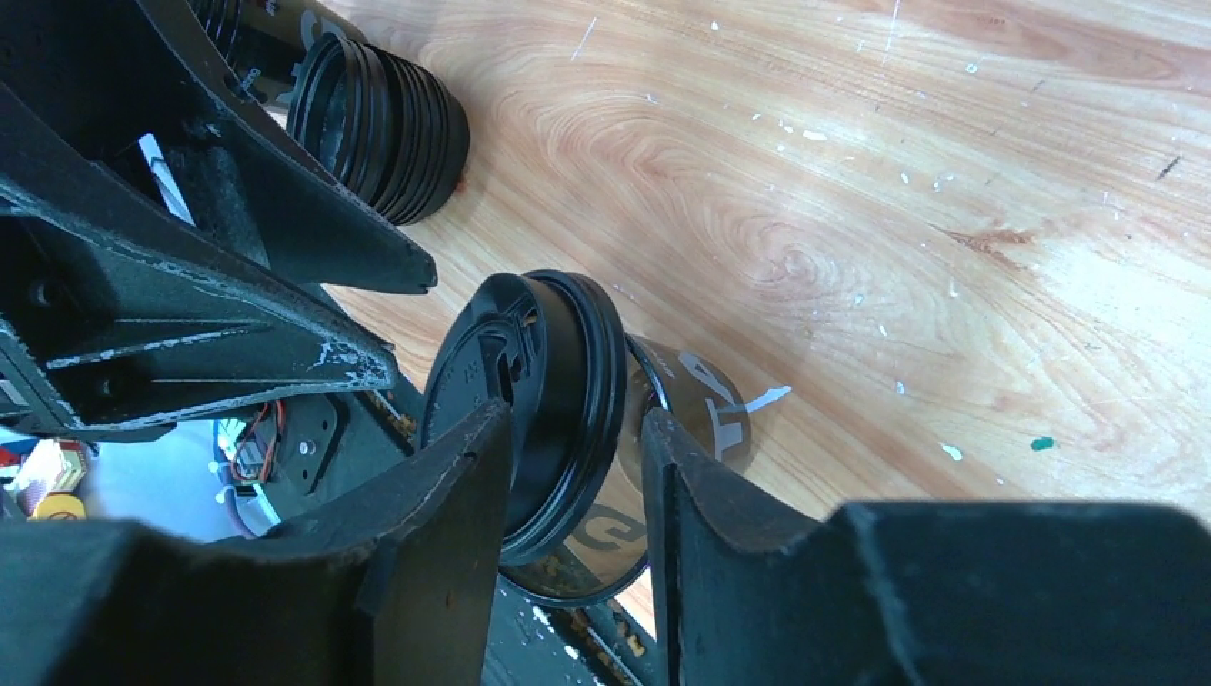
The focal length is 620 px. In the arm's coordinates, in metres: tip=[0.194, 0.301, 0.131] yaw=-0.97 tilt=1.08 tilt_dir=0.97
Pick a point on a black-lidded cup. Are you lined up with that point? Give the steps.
Black-lidded cup: at (540, 350)
Going straight down, the gripper lands at: (589, 413)
Error right in the image ≈ -0.012 m
Error up in the image ≈ 0.016 m
Image right, in the arm's axes = (cos(yaw), sin(yaw)) = (cos(-0.97), sin(-0.97)) = (0.565, -0.825)
Image up, in the arm's axes = (-sin(yaw), cos(yaw)) = (0.825, 0.565)
Move = error right · image right + error up · image up = -0.012 · (0.565, -0.825) + 0.016 · (0.825, 0.565) = (0.006, 0.019) m
Goal = tip + move = (0.194, 0.301) + (0.006, 0.019) = (0.200, 0.320) m
Length of the move = √(0.006² + 0.019²) = 0.01992 m
Lined up (within 0.02 m)? 0.01992 < 0.02, so yes
